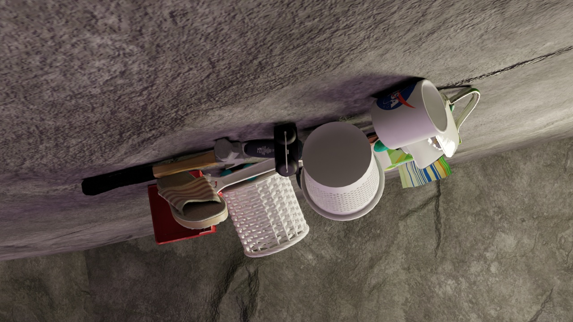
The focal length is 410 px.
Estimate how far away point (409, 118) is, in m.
0.643
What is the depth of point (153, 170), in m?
0.793
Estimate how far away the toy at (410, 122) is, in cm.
90.8
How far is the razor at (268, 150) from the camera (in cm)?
84.8
